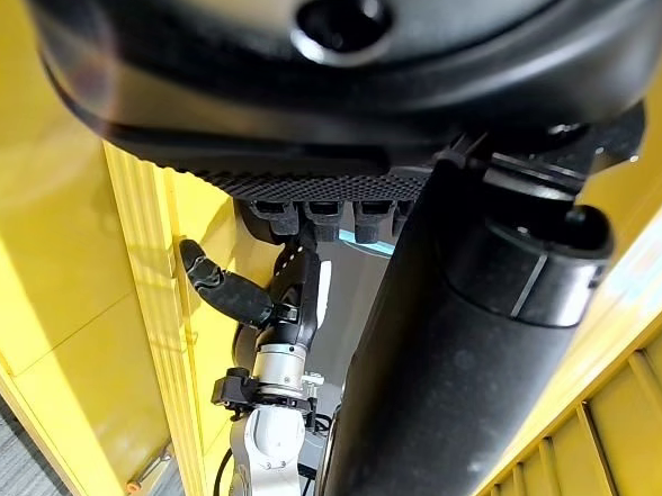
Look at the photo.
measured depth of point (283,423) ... 308 mm
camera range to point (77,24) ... 47 mm
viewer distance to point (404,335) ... 64 mm
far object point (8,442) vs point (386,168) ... Point (8,442)
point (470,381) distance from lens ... 59 mm
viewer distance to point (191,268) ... 308 mm
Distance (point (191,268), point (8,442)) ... 952 mm
